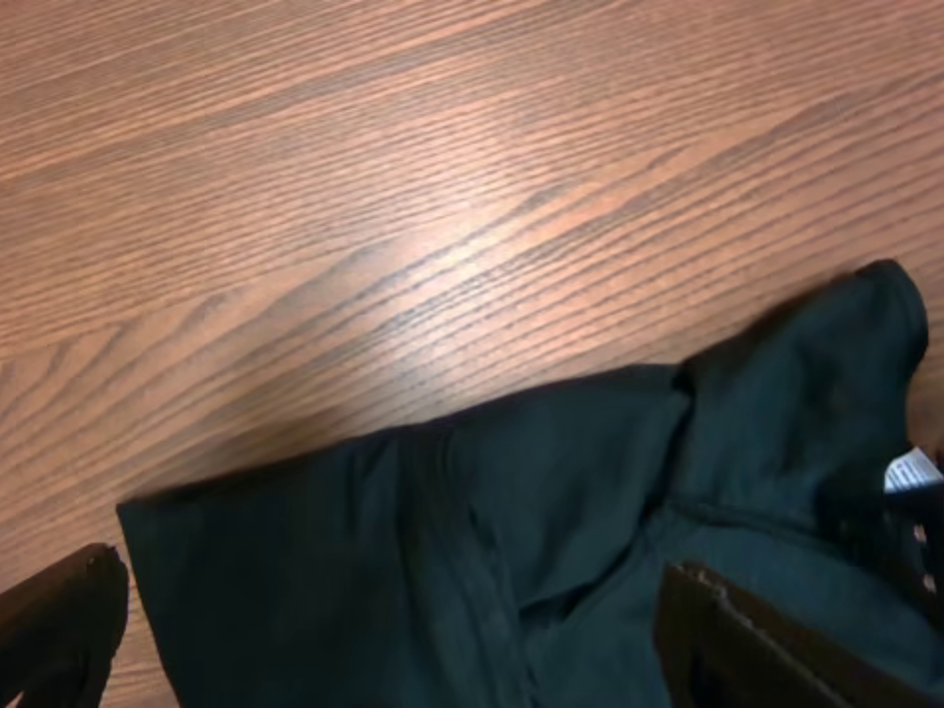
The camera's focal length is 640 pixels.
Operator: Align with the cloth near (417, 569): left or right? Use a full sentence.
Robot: From the hand's current position, the cloth near (417, 569) is to the right.
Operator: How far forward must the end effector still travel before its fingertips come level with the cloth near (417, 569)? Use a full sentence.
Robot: Moving straight along its axis, the tool tip reaches the level of the cloth near (417, 569) after 17.3 cm.
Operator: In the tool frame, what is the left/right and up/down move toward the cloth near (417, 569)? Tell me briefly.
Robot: Shift 1.2 cm to the right and 16.9 cm down.
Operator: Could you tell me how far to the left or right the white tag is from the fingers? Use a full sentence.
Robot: Measured sideways from the fingers, the position of the white tag is 23.3 cm to the right.
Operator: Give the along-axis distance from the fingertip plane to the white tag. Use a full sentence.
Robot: For the fingertips to be even with the white tag, the arm must advance 16.3 cm.
